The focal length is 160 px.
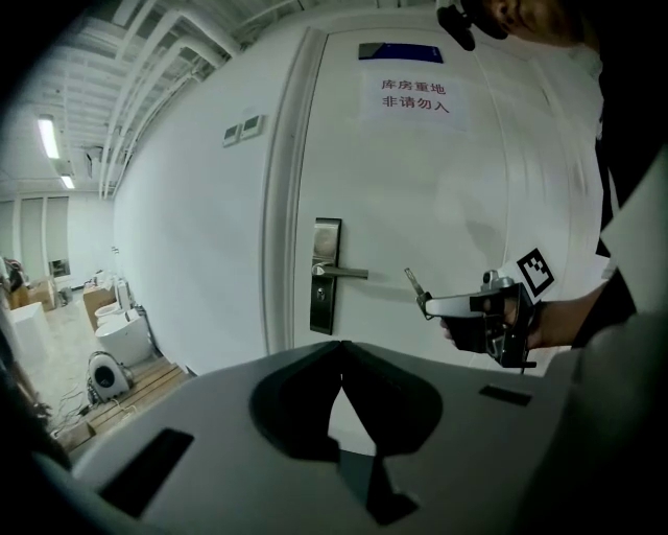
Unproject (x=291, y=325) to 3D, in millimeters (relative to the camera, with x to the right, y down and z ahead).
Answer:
(-149, 196, 488)

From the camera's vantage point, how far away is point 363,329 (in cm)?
42.9

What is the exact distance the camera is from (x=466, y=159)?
288 mm

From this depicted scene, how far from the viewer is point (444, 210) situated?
32.8 cm

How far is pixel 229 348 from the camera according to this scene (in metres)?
0.593

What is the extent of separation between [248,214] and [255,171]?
5.63 inches

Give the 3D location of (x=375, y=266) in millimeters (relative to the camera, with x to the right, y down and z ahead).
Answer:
(97, 3, 394)

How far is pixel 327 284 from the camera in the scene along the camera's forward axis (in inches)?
16.68

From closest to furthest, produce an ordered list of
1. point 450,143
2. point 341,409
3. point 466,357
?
point 450,143 → point 466,357 → point 341,409

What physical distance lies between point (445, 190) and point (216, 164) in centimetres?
80.1

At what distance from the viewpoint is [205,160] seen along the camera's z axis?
49.6cm

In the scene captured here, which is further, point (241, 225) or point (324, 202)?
point (241, 225)

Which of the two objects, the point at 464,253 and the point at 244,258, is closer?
the point at 464,253

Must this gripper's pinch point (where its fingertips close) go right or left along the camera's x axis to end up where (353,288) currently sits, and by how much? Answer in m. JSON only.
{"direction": "right", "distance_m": 0.035}

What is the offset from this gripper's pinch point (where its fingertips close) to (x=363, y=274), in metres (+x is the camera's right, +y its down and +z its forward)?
(0.050, -0.035, 0.233)

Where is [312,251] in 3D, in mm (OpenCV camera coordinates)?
(-68, -40, 429)

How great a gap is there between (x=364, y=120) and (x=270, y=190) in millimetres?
329

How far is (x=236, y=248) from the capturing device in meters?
0.491

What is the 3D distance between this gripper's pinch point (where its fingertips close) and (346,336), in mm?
374

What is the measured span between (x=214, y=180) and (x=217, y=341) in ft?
2.375

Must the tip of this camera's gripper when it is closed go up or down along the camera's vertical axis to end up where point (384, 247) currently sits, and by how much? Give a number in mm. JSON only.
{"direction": "up", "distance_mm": 100}

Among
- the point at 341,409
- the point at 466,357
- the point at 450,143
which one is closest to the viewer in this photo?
the point at 450,143

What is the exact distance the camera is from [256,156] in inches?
16.72

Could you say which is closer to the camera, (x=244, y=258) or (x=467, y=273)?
(x=467, y=273)

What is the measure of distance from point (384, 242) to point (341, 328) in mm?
272

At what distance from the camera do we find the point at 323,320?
445 millimetres

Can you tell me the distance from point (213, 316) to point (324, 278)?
584 millimetres
